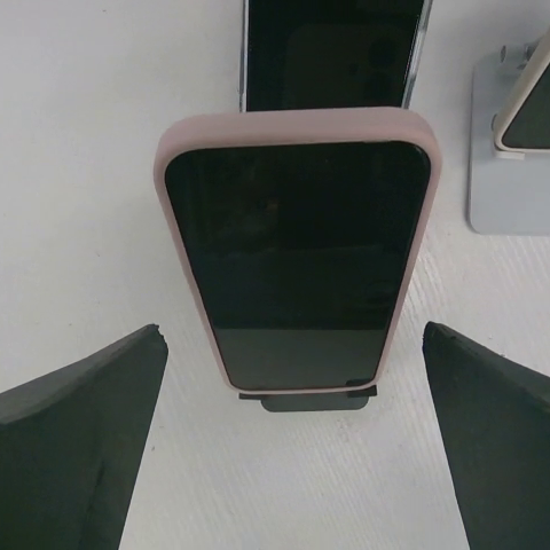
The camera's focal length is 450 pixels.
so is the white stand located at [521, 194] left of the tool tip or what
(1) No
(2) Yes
(1) No
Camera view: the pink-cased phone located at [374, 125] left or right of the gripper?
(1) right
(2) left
(1) right
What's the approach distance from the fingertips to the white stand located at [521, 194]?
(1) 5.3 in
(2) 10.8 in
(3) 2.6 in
(1) 5.3 in
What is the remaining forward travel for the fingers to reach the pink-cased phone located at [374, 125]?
0.6 in
